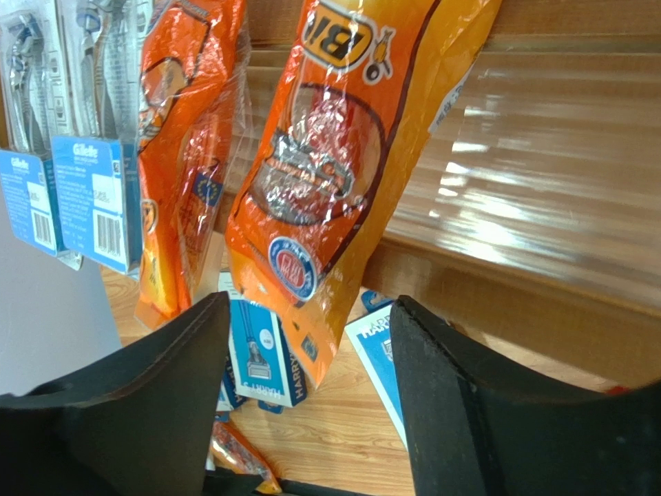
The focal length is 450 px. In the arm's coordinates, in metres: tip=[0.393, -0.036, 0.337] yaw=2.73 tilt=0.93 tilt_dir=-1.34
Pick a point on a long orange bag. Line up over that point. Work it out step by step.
Long orange bag: at (383, 52)
Going straight down, the gripper lands at: (321, 292)
Gap right in the image ≈ 0.029 m
Gap up in the image ≈ 0.073 m
Image right, in the arm's axes = (cos(yaw), sin(yaw)) = (cos(2.73), sin(2.73)) = (-0.916, 0.400)
Image up, in the arm's axes = (-sin(yaw), cos(yaw)) = (-0.400, -0.916)
Move = gap right × image right + gap up × image up = 0.029 × (-0.916, 0.400) + 0.073 × (-0.400, -0.916) = (-0.056, -0.055) m
Target = tip + move = (0.393, -0.036) + (-0.056, -0.055) = (0.337, -0.091) m
Distance to move = √((-0.056)² + (-0.055)²) = 0.078 m
Lined up to begin with (within 0.02 m)? 0.078 ≥ 0.02, so no
